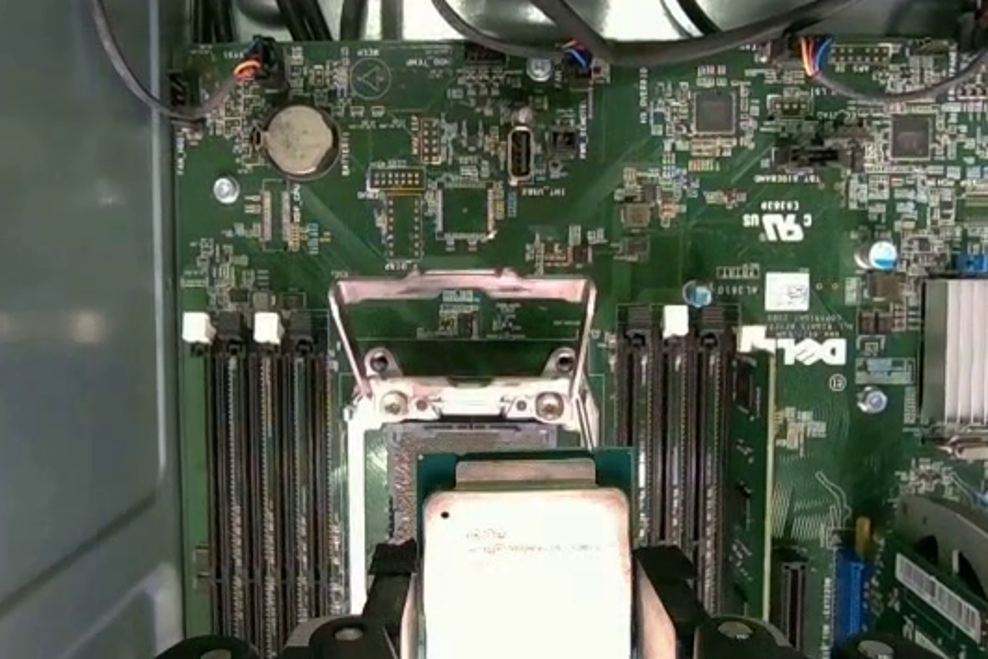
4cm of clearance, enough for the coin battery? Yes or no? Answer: Yes.
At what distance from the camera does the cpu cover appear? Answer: About 22.1cm.
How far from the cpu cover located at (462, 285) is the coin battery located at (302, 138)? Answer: About 6.4cm.
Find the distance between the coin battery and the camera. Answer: About 21.6cm.
